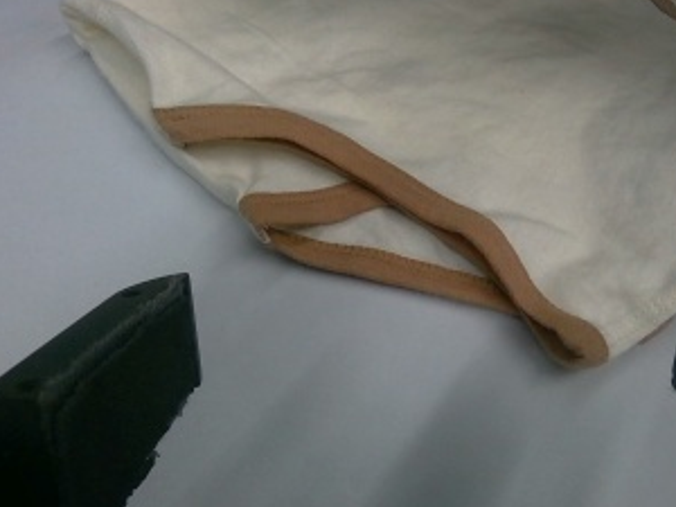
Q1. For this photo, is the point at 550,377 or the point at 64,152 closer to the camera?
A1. the point at 550,377

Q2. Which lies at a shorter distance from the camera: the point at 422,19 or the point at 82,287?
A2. the point at 82,287

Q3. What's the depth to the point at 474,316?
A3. roughly 14.5 cm

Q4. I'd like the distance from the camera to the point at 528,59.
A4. roughly 21.4 cm

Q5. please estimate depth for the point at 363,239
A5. roughly 15.6 cm

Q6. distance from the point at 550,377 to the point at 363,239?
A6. roughly 7.0 cm

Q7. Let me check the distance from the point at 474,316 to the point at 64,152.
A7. roughly 14.0 cm

